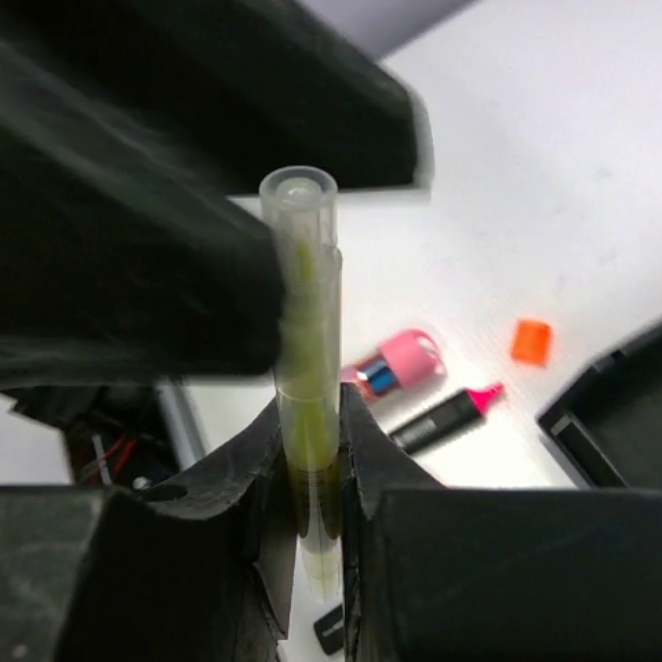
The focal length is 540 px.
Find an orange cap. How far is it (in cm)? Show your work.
Pixel: (533, 337)
Edges: (527, 363), (536, 320)
Span in pixels = √((536 - 527)² + (363 - 320)²) = 44 px
Actual span ≈ 3.6 cm
Depth = focal length · actual span / span in pixels = 540 · 3.6 / 44 = 44.2 cm
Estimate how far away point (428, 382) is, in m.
0.449
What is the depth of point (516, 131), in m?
0.536
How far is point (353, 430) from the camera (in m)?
0.105
